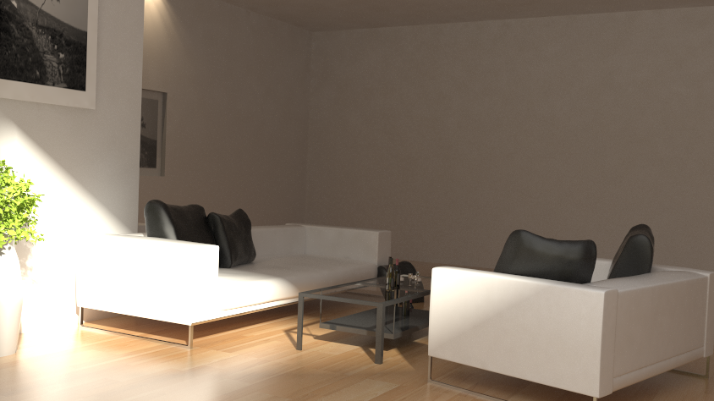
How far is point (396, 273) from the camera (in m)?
5.889
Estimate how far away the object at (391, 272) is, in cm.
581.6
